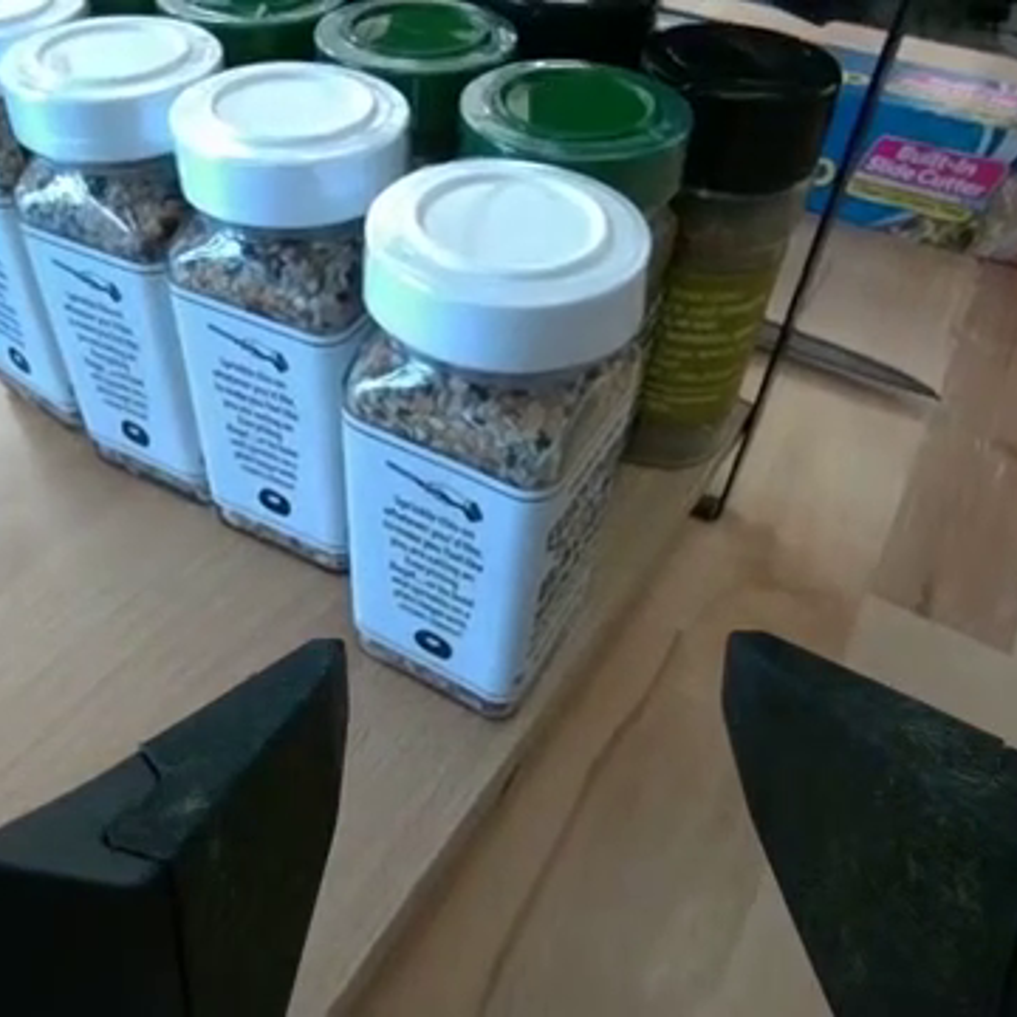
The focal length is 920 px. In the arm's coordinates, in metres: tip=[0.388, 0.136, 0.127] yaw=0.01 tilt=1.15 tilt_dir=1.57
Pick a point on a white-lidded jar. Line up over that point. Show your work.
White-lidded jar: pixel (492, 425)
Going straight down, the gripper lands: below the image
Error right in the image: about -0.002 m
Error up in the image: about 0.054 m
Image right, in the arm's axes = (cos(yaw), sin(yaw)) = (cos(0.01), sin(0.01)) = (1.000, 0.010)
Image up, in the arm's axes = (-sin(yaw), cos(yaw)) = (-0.010, 1.000)
Move = error right * image right + error up * image up = -0.002 * (1.000, 0.010) + 0.054 * (-0.010, 1.000) = (-0.003, 0.054) m
Target = tip + move = (0.388, 0.136) + (-0.003, 0.054) = (0.385, 0.190) m
Distance to move = sqrt((-0.003)^2 + 0.054^2) = 0.054 m
Lined up before the move (within 0.02 m)? 0.054 >= 0.02, so no
